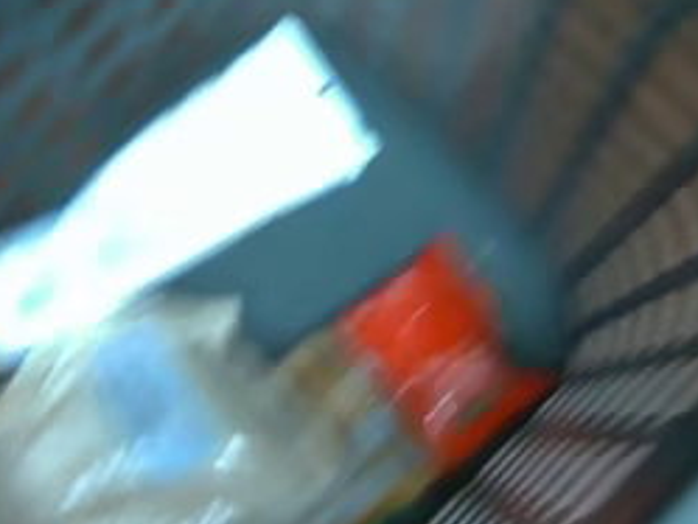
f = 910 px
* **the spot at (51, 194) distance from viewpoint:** 0.447 m
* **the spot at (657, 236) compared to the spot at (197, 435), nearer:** the spot at (657, 236)
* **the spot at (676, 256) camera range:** 0.313 m
